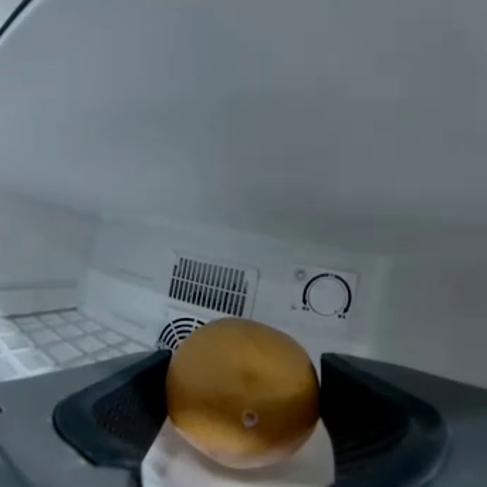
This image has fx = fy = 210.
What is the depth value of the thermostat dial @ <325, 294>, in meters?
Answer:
0.190 m
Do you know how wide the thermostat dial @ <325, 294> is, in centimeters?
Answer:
4.6 cm
